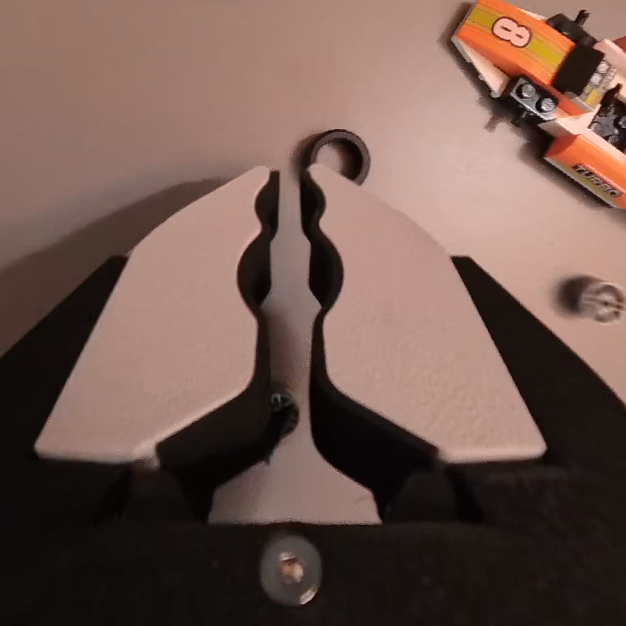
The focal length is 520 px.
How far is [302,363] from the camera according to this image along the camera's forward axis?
17.9cm

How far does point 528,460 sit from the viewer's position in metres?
0.07

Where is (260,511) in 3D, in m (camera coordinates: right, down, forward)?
(-0.018, 0.062, 0.188)

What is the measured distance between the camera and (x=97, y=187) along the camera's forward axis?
0.507 feet

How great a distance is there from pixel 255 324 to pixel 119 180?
3.90 inches

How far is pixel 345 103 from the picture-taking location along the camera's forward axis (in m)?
0.16

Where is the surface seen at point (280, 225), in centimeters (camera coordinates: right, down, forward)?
(-1.1, -3.0, 16.7)

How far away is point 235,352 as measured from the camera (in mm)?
79

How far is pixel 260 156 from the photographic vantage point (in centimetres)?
16.1

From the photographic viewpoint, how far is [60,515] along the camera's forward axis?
0.203 feet

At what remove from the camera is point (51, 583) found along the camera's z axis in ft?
0.18
